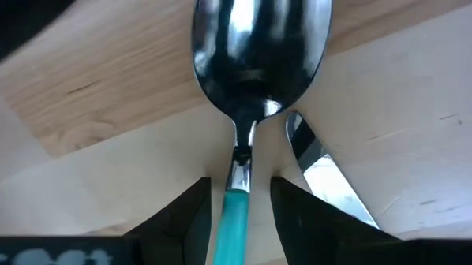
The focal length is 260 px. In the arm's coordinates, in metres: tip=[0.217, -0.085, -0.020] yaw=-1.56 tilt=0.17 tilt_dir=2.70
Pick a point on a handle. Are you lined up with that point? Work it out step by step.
Handle: at (234, 217)
Where the gripper would land: (244, 188)
Error right in the picture ≈ -0.004 m
Error up in the picture ≈ -0.005 m
Picture right, in the arm's axes = (cos(yaw), sin(yaw)) = (cos(-1.56), sin(-1.56)) = (0.011, -1.000)
Picture up, in the arm's axes = (-sin(yaw), cos(yaw)) = (1.000, 0.011)
Move = error right × picture right + error up × picture up = -0.004 × (0.011, -1.000) + (-0.005) × (1.000, 0.011) = (-0.005, 0.004) m
Target = tip + move = (0.217, -0.085) + (-0.005, 0.004) = (0.212, -0.081) m
Length of the move = √((-0.005)² + 0.004²) = 0.006 m
Lined up (within 0.02 m)? 0.006 < 0.02, so yes
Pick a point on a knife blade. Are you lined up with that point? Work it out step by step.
Knife blade: at (313, 170)
Where the gripper would land: (244, 188)
Error right in the picture ≈ 0.027 m
Error up in the picture ≈ 0.011 m
Picture right, in the arm's axes = (cos(yaw), sin(yaw)) = (cos(-1.56), sin(-1.56)) = (0.011, -1.000)
Picture up, in the arm's axes = (-sin(yaw), cos(yaw)) = (1.000, 0.011)
Move = error right × picture right + error up × picture up = 0.027 × (0.011, -1.000) + 0.011 × (1.000, 0.011) = (0.011, -0.027) m
Target = tip + move = (0.217, -0.085) + (0.011, -0.027) = (0.228, -0.112) m
Length of the move = √(0.011² + (-0.027)²) = 0.029 m
Lined up (within 0.02 m)? 0.029 ≥ 0.02, so no
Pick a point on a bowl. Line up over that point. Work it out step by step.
Bowl: at (259, 47)
Where the gripper would land: (244, 188)
Error right in the picture ≈ 0.003 m
Error up in the picture ≈ 0.058 m
Picture right, in the arm's axes = (cos(yaw), sin(yaw)) = (cos(-1.56), sin(-1.56)) = (0.011, -1.000)
Picture up, in the arm's axes = (-sin(yaw), cos(yaw)) = (1.000, 0.011)
Move = error right × picture right + error up × picture up = 0.003 × (0.011, -1.000) + 0.058 × (1.000, 0.011) = (0.058, -0.002) m
Target = tip + move = (0.217, -0.085) + (0.058, -0.002) = (0.275, -0.087) m
Length of the move = √(0.058² + (-0.002)²) = 0.058 m
Lined up before the move (within 0.02 m)? 0.058 ≥ 0.02, so no
